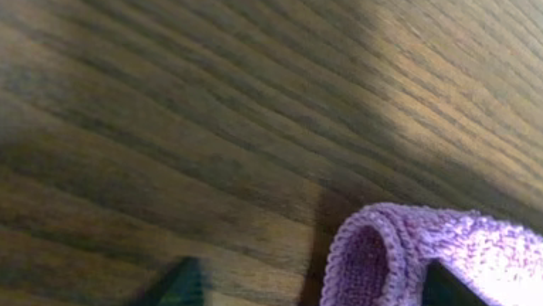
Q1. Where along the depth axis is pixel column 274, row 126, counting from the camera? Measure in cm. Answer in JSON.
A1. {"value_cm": 11.8}

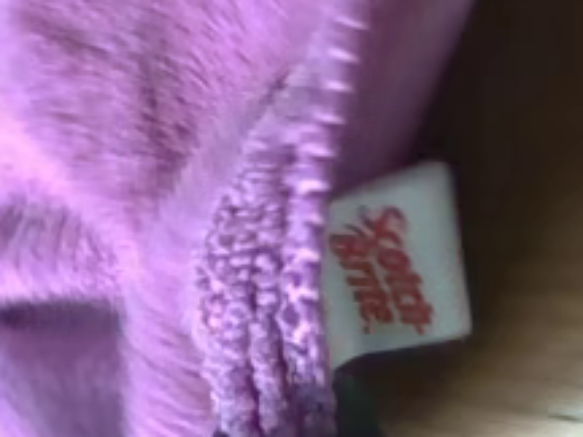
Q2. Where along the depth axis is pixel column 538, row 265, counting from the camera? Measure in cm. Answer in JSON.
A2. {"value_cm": 14.2}

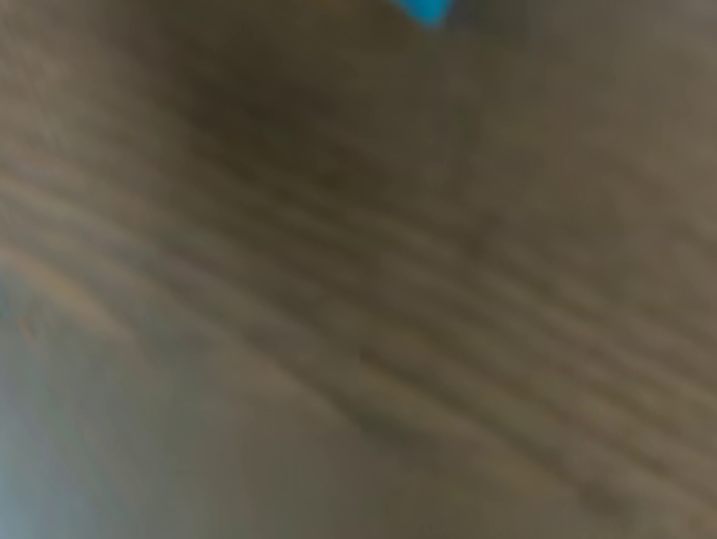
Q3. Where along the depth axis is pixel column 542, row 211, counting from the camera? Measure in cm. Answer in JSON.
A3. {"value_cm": 33.9}

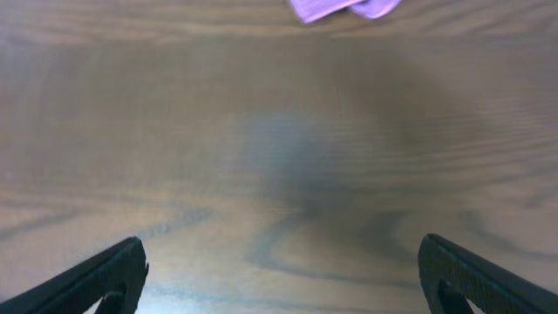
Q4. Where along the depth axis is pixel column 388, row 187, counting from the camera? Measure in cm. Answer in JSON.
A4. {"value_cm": 23.3}

